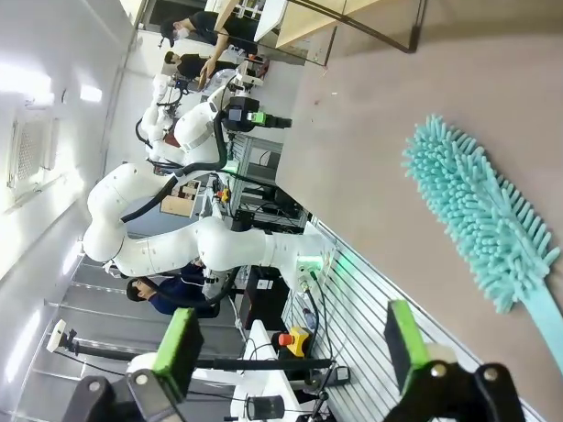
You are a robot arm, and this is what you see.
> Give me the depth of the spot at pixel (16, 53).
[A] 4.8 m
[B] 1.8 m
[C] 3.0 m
B
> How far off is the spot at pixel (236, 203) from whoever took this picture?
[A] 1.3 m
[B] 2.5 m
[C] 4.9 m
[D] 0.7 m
B
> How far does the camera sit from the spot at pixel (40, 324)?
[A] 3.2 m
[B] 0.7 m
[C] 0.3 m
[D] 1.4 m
A
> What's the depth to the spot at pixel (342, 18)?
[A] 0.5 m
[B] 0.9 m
A
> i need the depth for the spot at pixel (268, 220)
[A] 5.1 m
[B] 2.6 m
B
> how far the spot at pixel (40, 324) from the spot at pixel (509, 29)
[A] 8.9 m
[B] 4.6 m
B
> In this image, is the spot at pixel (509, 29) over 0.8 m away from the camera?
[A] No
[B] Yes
A
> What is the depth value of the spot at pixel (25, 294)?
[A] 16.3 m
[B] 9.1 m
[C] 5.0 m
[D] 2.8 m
D
